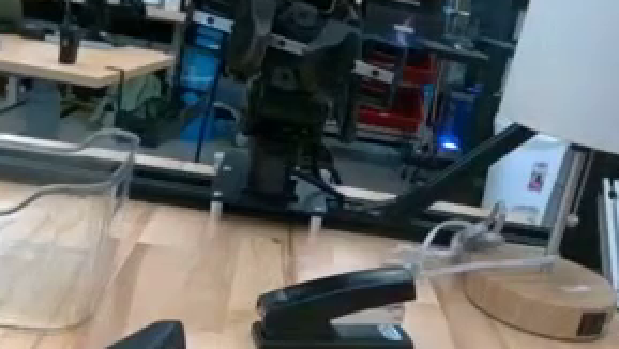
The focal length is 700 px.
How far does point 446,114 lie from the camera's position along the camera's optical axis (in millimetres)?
4793

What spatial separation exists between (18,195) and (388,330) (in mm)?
416

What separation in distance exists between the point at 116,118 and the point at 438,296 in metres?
1.683

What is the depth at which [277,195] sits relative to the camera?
2.523ft

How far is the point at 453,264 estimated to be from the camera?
2.196 ft

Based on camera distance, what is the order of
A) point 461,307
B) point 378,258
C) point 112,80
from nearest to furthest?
point 461,307 → point 378,258 → point 112,80

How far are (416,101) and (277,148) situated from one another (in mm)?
4263

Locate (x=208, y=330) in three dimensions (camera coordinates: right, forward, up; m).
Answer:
(-0.073, 0.506, -0.115)

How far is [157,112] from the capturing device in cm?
243.6

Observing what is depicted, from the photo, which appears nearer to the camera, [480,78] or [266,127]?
[266,127]

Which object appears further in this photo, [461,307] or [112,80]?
[112,80]

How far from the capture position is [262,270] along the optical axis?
0.626 metres

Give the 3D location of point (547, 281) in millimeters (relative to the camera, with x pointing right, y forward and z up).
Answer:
(222, 627, -100)

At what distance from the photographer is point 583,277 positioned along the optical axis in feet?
2.153

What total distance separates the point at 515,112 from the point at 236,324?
0.971 ft

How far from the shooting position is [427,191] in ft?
2.535

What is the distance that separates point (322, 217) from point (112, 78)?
1252 mm

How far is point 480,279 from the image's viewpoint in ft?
2.059

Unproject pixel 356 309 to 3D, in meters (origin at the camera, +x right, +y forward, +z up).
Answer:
(0.034, 0.495, -0.098)

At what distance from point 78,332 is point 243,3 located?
0.286m

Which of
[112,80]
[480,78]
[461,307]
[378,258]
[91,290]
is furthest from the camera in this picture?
[480,78]

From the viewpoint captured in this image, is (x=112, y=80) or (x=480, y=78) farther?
(x=480, y=78)

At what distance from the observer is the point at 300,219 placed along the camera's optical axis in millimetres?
766
